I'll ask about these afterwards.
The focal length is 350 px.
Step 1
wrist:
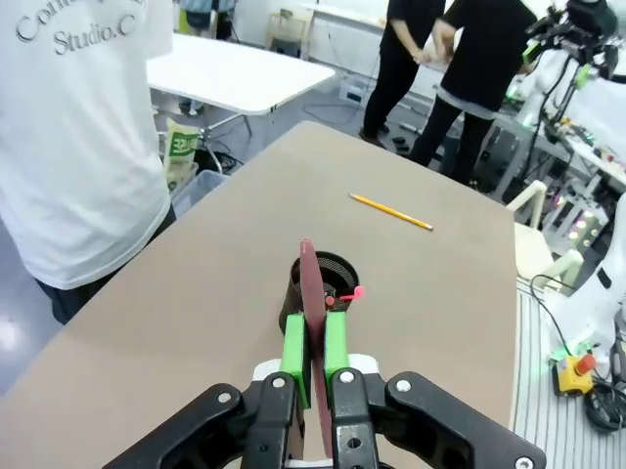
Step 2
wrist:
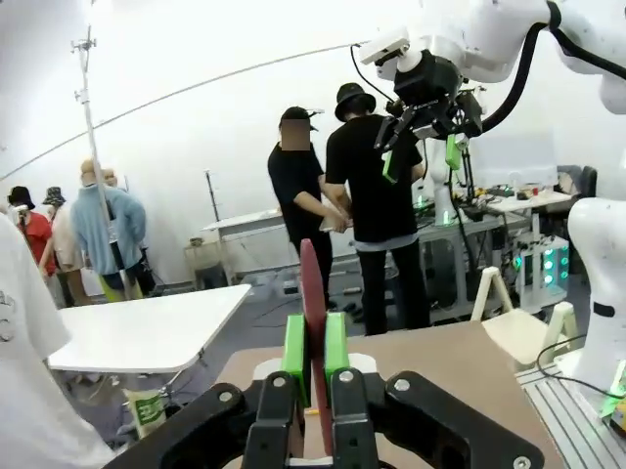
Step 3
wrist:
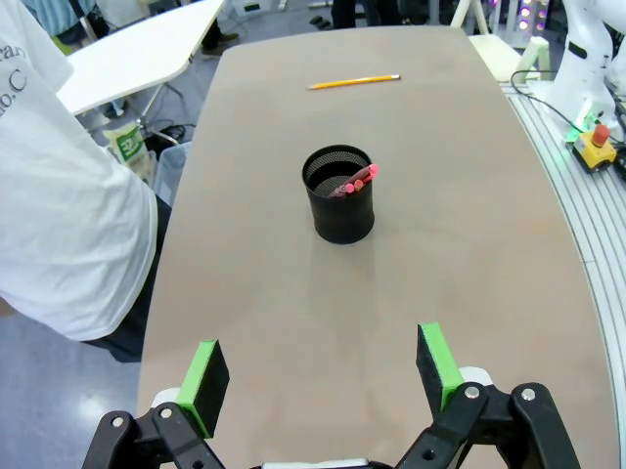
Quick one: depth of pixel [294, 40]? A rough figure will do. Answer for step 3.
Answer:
~0.77 meters
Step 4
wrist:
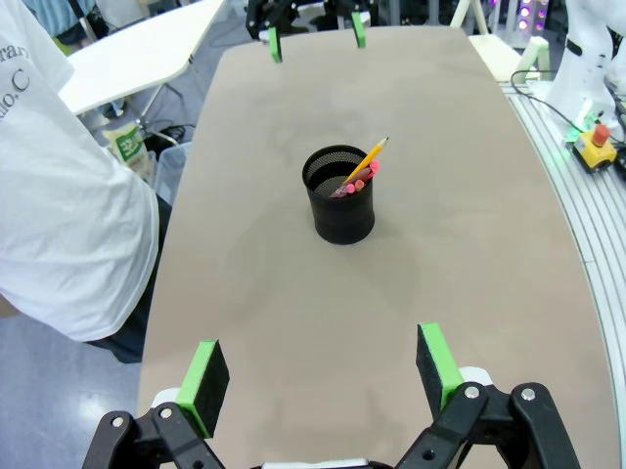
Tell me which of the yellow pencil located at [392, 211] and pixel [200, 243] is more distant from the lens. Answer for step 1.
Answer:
the yellow pencil located at [392, 211]
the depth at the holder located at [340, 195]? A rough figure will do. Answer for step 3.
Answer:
~0.38 meters
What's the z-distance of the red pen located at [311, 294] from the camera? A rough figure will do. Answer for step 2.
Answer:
~0.14 meters
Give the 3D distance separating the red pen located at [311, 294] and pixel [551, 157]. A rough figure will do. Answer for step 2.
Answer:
~2.46 meters
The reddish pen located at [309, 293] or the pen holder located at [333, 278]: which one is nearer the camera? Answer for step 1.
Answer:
the reddish pen
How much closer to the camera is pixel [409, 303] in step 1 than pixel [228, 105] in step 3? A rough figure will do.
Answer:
0.13 meters
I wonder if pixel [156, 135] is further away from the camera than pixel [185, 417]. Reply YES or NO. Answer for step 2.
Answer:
YES
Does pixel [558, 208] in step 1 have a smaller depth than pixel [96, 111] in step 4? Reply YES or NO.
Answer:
YES
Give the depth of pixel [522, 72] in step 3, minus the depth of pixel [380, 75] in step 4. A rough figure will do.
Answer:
0.15 meters
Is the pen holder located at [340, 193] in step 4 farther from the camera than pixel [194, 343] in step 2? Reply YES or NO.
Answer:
NO
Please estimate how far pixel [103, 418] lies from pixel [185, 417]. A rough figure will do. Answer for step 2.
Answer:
~2.68 meters
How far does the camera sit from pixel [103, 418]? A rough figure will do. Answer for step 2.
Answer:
~1.99 meters
